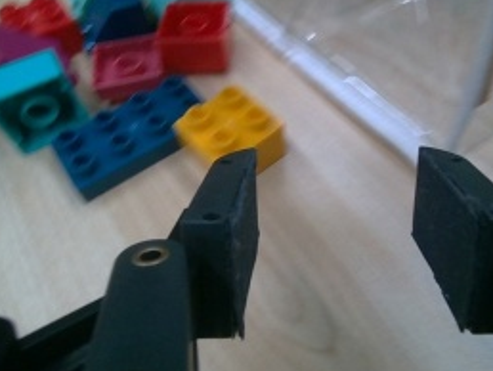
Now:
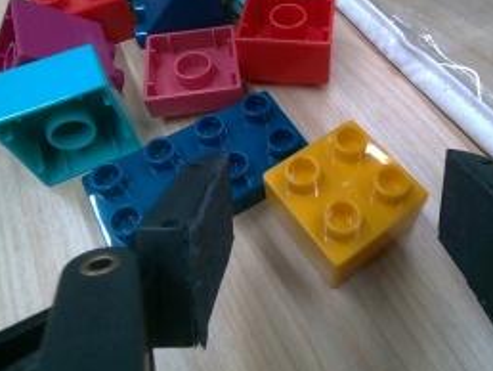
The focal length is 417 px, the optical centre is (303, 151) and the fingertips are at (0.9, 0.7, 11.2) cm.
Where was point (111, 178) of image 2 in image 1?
[69, 139]
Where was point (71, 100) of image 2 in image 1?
[38, 87]
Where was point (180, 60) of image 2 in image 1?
[118, 60]
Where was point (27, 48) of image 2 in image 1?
[5, 55]
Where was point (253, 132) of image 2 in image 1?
[170, 102]
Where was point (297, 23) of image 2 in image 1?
[200, 28]
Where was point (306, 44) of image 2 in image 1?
[208, 41]
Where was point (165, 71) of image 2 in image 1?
[108, 69]
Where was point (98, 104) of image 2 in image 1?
[57, 90]
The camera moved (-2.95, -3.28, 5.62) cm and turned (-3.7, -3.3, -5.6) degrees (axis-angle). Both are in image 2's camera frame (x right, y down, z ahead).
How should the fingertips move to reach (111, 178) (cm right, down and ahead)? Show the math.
Same point in image 1: (69, 139)
Lens distortion: small
With the camera's turn undone = (69, 139) rotated by (3.7, 3.3, 5.6) degrees = (102, 92)
Disparity in y = 92 - 178 = -86 px
Pixels from centre = 92 - 151 = -59 px
Depth = (focal length * move down - pixels from centre * move ahead) / disparity = (417 * (-3.28) - (-59) * 5.62) / (-86) = (-1367.76 - (-331.58)) / (-86) = -1036.18 / (-86) = 12.0 cm
Right of the camera = (x - centre x) * depth / focal length = (111 - 303) * 12.0 / 417 = -5.5 cm
Down from the camera = (y - centre y) * depth / focal length = (178 - 151) * 12.0 / 417 = 0.8 cm
From the fingertips = (right, down, depth) - fingertips = (-5.5, 0.8, 12.0) - (0.9, 0.7, 11.2) = (-6.4, 0.1, 0.8) cm
Would closing now pinch that exact spot? no
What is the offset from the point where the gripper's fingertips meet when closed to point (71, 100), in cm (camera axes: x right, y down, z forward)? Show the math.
Same point in image 1: (38, 87)
Lens distortion: small
With the camera's turn undone = (38, 87) rotated by (3.7, 3.3, 5.6) degrees = (76, 38)
Disparity in y = 38 - 100 = -62 px
Pixels from centre = 38 - 151 = -113 px
Depth = (focal length * move down - pixels from centre * move ahead) / disparity = (417 * (-3.28) - (-113) * 5.62) / (-62) = (-1367.76 - (-635.06)) / (-62) = -732.7 / (-62) = 11.8 cm
Right of the camera = (x - centre x) * depth / focal length = (71 - 303) * 11.8 / 417 = -6.6 cm
Down from the camera = (y - centre y) * depth / focal length = (100 - 151) * 11.8 / 417 = -1.4 cm
From the fingertips = (right, down, depth) - fingertips = (-6.6, -1.4, 11.8) - (0.9, 0.7, 11.2) = (-7.5, -2.1, 0.6) cm
Would closing now pinch that exact spot? no
